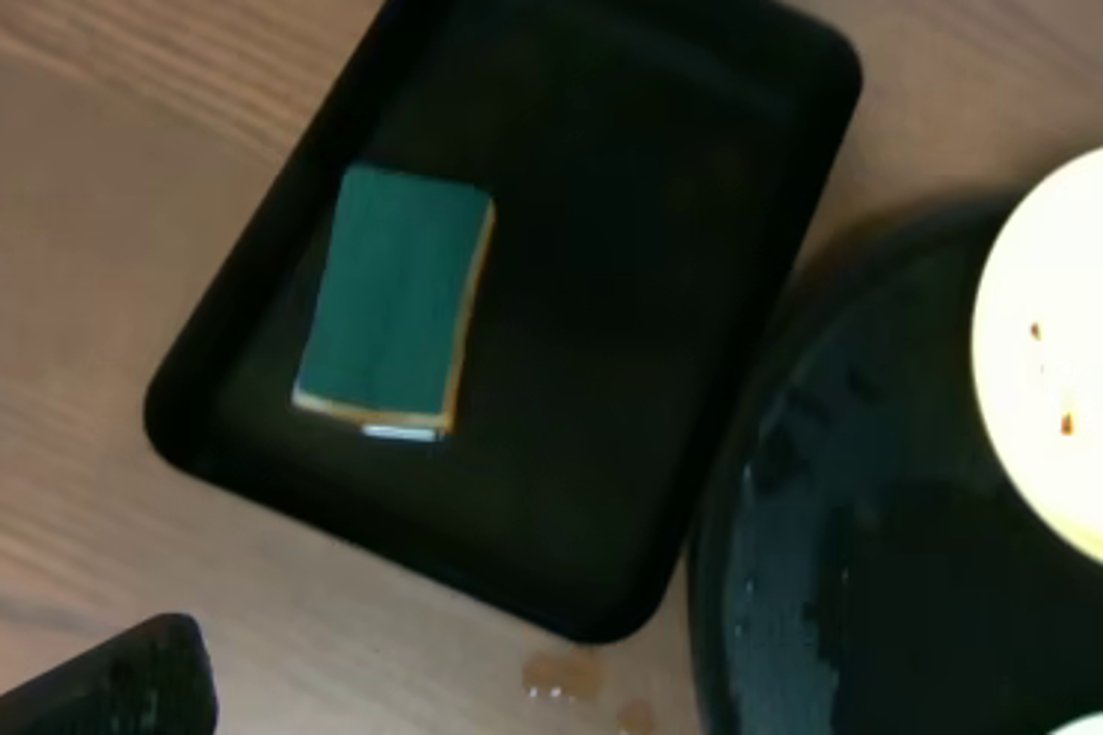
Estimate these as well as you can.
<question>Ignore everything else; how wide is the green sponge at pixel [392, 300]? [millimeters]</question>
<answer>About 54mm, judging by the image.</answer>
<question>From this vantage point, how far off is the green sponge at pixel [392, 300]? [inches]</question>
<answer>I'd estimate 13.6in.</answer>
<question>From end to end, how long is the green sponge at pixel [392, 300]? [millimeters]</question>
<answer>It measures roughly 97mm.</answer>
